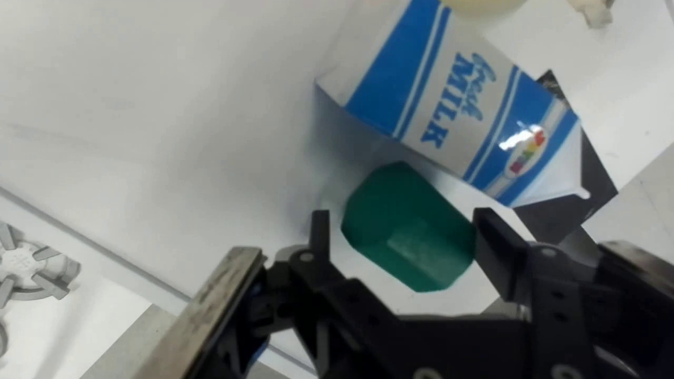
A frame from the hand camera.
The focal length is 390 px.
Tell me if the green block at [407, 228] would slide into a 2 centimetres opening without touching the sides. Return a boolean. false
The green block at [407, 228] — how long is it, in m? About 0.055 metres.
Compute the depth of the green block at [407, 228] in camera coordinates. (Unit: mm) Approximately 145 millimetres.
